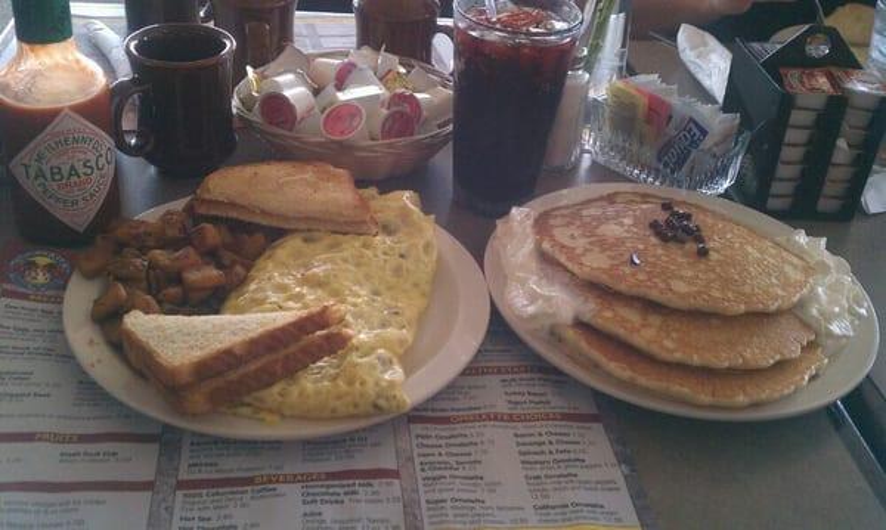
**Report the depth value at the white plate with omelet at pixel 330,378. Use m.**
Approximately 0.743 m.

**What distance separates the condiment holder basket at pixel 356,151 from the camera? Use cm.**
95.3 cm from the camera.

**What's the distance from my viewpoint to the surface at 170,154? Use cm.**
Its depth is about 96.5 cm.

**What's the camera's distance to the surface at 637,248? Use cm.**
87.2 cm or so.

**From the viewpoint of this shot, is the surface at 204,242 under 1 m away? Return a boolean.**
True

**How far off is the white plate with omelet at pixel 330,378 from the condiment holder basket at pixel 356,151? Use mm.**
It's about 261 mm.

